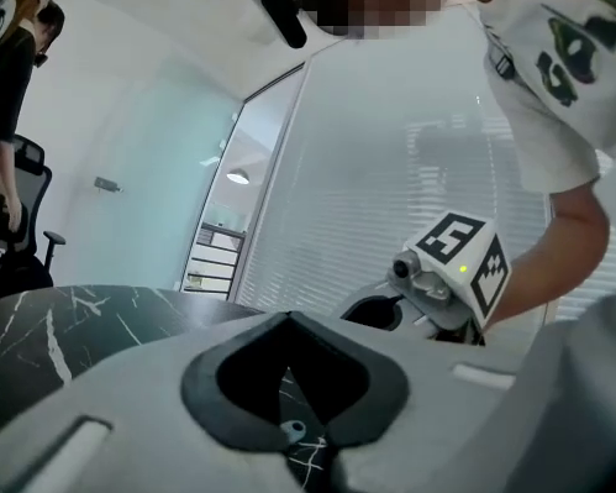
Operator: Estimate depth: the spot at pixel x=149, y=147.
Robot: 41.5 inches
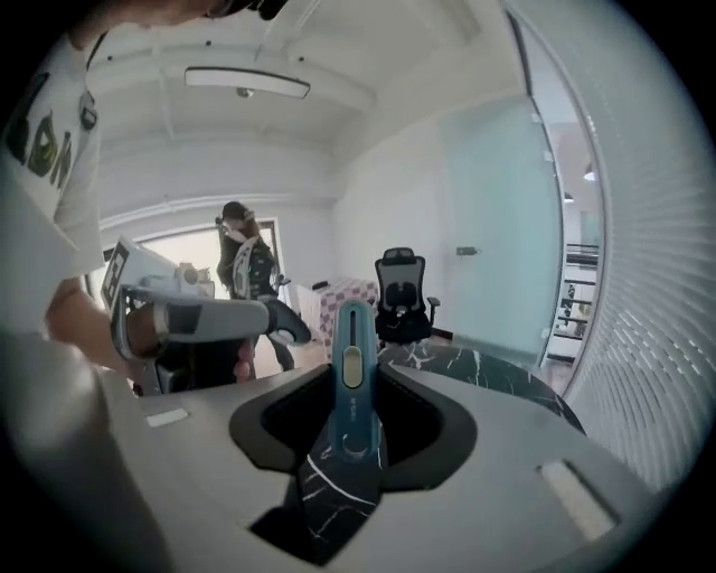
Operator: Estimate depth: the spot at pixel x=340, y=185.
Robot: 105.2 inches
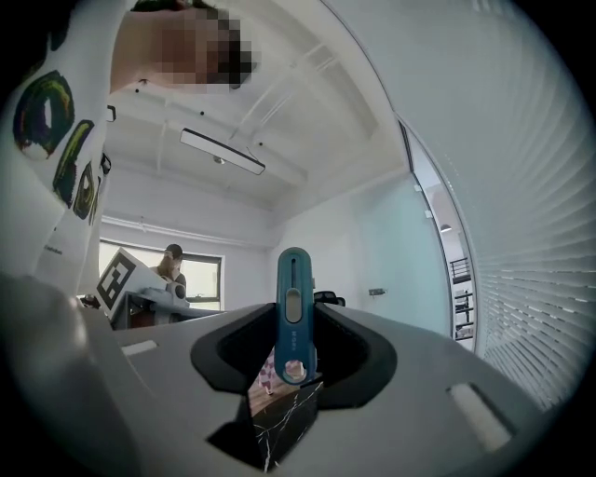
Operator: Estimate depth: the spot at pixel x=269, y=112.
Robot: 53.8 inches
